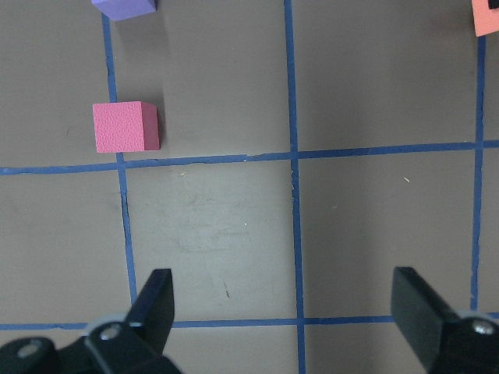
Would choosing the pinkish-red block at (125,126) be an error if the request was for whichever of the pinkish-red block at (125,126) and the orange block at (486,17) is further left in the image?
Answer:
no
Which is nearer to bumping into the top border of the picture: the pinkish-red block at (125,126) or the purple block at (125,12)?
Answer:
the purple block
If a robot wrongly reported which side of the pinkish-red block at (125,126) the orange block at (486,17) is on, what did it report, right or left?
Answer:
left
If the camera were level and pointing due north, would the purple block at (125,12) be toward the east or west?
Answer:
west
